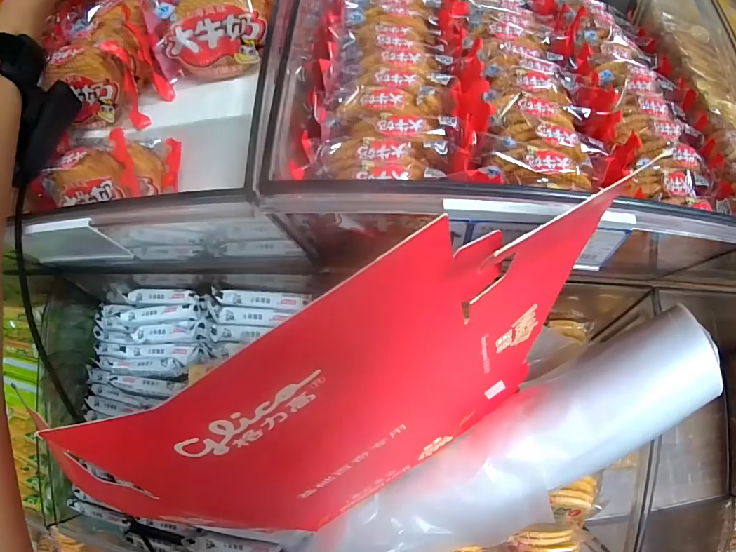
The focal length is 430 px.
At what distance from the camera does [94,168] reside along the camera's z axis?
241mm

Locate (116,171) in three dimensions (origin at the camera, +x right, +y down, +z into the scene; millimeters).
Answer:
(-166, -72, 247)

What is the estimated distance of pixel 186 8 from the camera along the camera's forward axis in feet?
0.731

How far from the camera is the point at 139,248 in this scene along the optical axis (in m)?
0.409

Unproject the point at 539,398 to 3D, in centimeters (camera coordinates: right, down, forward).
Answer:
(13.0, 9.1, 29.8)

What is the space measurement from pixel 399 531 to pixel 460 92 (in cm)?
32.1

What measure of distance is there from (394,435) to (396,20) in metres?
0.301

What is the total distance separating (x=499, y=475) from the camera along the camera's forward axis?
0.277m

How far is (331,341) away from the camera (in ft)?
0.408

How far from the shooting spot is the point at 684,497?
44.0 centimetres

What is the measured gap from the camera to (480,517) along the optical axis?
28.6 centimetres

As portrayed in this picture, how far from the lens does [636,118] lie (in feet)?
0.797

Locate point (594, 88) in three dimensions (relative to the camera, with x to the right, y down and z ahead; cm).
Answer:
(15.7, -13.5, 25.2)

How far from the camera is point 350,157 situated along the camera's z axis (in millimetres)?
243
